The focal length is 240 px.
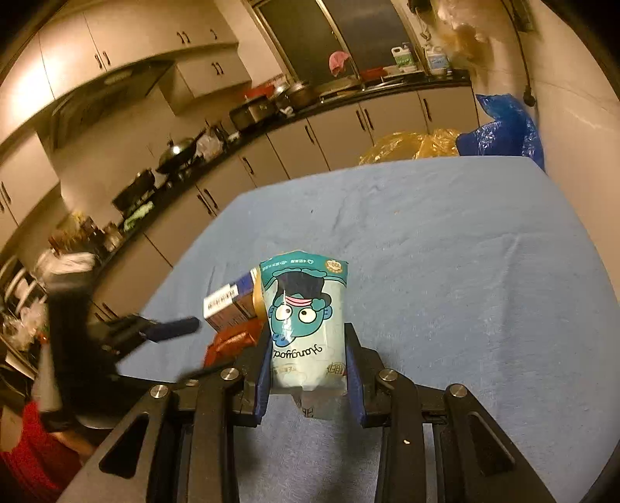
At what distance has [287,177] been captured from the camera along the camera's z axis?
5.839ft

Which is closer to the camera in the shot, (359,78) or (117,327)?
(117,327)

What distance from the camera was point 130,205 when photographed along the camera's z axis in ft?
3.254

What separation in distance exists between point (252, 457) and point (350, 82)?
84.97 inches

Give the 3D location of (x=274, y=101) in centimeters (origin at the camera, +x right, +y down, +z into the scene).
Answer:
(-25.7, -137.0, 160.1)

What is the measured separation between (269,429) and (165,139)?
6.326ft

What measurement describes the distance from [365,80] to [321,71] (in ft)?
1.466

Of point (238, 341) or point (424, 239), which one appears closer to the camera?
point (238, 341)

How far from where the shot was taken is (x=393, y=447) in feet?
0.151

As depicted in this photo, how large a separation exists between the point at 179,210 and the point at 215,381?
117.9 centimetres

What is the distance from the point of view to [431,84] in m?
0.886

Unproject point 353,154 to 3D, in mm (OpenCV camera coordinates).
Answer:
(318, -752, 1441)

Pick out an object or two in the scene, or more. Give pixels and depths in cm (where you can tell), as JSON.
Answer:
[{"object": "teal tissue pack", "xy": [304, 321], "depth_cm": 10.2}, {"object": "yellow bag", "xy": [406, 147], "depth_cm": 78.4}, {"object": "blue bag", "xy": [499, 127]}, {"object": "blue tablecloth", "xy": [445, 271], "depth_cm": 20.0}]

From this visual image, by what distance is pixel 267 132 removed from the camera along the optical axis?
1.527m

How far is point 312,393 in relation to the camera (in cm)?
8.7

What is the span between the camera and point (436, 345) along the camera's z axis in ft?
0.513

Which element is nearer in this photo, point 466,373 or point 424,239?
point 466,373

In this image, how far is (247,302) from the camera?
0.806 ft
